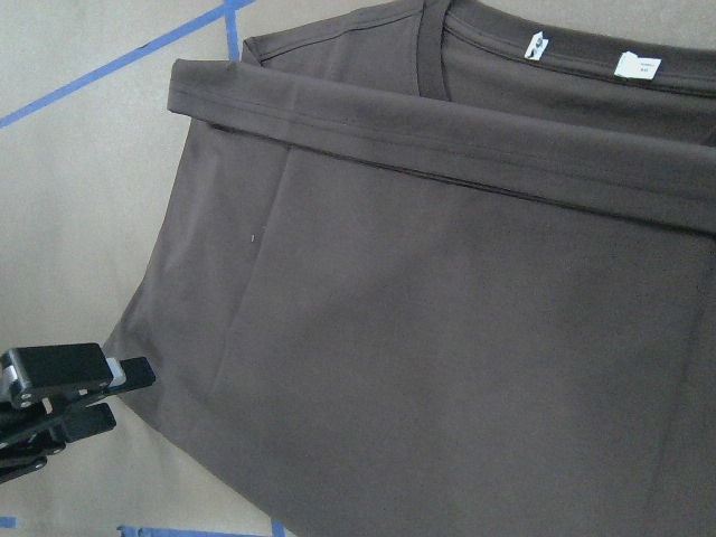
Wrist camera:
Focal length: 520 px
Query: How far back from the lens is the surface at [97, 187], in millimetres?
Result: roughly 449 mm
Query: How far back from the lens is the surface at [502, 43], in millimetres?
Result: roughly 302 mm
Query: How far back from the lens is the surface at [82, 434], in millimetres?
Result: roughly 346 mm
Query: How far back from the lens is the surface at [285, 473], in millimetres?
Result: roughly 343 mm
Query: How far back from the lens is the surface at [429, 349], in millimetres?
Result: roughly 308 mm
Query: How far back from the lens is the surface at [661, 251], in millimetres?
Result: roughly 259 mm
